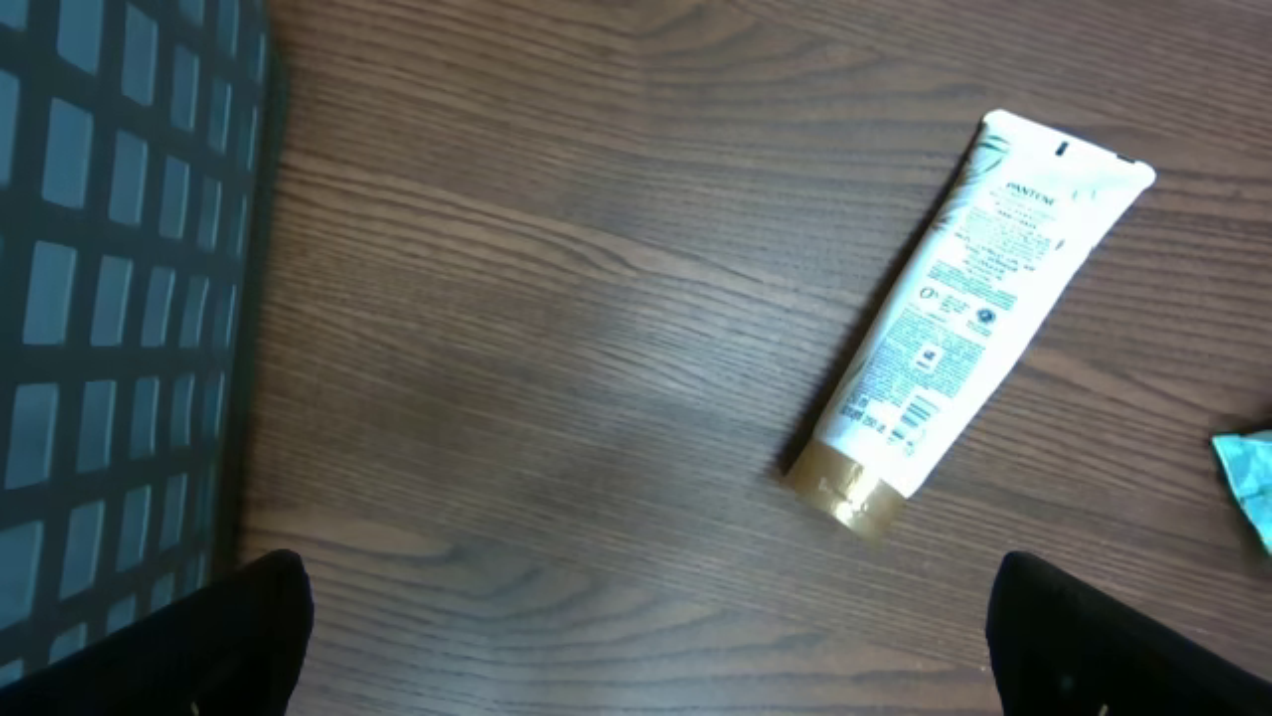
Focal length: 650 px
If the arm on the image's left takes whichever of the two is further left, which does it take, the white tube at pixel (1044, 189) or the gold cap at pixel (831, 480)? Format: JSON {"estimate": "the gold cap"}
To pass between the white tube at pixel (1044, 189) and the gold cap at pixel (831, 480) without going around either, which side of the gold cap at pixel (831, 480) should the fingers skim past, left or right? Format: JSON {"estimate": "right"}
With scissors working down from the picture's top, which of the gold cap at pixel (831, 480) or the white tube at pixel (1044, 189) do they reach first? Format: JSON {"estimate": "the white tube"}
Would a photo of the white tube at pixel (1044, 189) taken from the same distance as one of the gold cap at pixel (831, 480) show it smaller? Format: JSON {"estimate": "no"}
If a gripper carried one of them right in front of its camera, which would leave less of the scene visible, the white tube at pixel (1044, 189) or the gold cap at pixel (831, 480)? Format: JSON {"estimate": "the white tube"}
